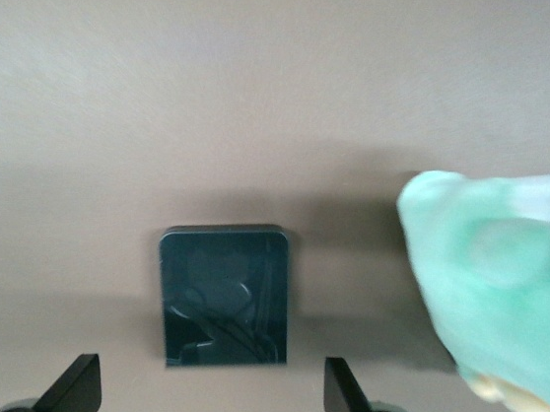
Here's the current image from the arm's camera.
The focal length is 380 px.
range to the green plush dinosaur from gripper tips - 12 cm
